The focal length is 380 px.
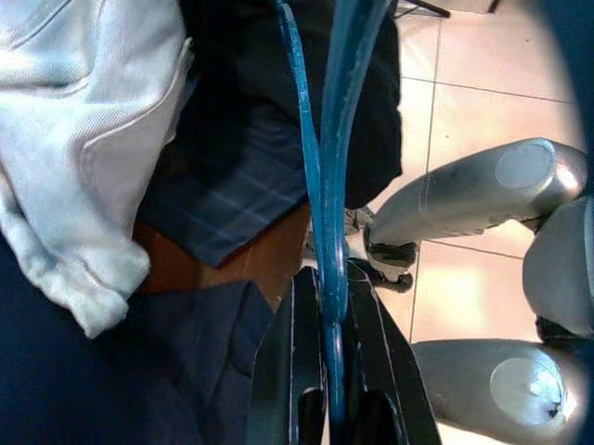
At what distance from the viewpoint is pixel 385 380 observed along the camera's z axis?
66 millimetres

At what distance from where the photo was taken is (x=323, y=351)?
7.4 centimetres

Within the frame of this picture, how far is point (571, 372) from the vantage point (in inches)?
12.86

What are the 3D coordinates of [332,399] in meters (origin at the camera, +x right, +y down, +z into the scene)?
(0.006, 0.034, 0.072)

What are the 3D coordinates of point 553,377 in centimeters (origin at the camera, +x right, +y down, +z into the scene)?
(21.7, 13.5, 32.5)

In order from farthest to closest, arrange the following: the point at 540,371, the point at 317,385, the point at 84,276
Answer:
the point at 540,371, the point at 84,276, the point at 317,385

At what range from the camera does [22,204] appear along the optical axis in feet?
0.677

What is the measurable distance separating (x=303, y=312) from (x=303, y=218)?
8.14 inches

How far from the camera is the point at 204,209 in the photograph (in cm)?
28.3

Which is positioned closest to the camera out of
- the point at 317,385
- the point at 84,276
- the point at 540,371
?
the point at 317,385

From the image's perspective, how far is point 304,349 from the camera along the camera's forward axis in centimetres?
7.1

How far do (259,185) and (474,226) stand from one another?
33.8 centimetres

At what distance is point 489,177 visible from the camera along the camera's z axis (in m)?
0.459

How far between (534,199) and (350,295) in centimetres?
43.1

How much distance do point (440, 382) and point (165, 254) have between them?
0.989ft

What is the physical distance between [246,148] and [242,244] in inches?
2.88

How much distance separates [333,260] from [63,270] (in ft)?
0.630

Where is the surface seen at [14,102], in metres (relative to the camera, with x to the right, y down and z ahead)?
(-0.148, -0.062, 0.193)

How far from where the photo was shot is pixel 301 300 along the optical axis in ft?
0.265

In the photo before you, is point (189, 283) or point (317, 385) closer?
point (317, 385)

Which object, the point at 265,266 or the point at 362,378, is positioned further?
the point at 265,266

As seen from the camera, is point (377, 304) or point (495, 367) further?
point (495, 367)

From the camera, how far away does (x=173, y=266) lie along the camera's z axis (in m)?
0.276
